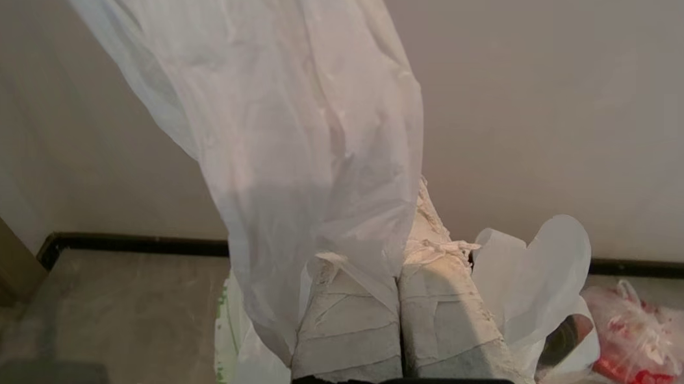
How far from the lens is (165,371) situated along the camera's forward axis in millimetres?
723

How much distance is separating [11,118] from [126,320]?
1.310 ft

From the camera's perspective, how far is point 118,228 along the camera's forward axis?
0.868 meters

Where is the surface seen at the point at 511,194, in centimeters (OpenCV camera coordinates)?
(30.3, 0.5, 75.1)

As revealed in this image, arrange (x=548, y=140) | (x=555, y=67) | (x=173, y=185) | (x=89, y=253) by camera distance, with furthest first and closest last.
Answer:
(x=89, y=253) > (x=173, y=185) > (x=548, y=140) > (x=555, y=67)

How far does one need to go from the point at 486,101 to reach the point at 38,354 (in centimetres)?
87.3

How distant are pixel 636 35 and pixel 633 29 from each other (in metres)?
0.011

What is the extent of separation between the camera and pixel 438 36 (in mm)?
554

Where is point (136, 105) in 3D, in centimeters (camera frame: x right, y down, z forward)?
(-31.6, -13.2, 65.0)

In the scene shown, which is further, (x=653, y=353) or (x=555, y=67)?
(x=653, y=353)

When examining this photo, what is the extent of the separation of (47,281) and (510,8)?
961 millimetres

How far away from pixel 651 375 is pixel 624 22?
565 mm

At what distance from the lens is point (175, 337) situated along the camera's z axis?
0.770 meters

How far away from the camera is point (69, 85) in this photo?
632 mm

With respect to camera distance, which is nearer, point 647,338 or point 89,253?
point 647,338

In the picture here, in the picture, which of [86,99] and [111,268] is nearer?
[86,99]

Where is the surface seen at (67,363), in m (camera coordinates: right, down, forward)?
(-0.483, 0.303, 0.731)

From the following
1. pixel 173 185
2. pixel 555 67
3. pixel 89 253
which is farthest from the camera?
pixel 89 253

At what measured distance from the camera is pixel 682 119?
628 millimetres

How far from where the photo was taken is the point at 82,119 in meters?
0.674

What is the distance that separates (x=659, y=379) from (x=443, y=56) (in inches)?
25.25

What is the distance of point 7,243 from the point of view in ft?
2.477

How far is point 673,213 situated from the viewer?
768 millimetres
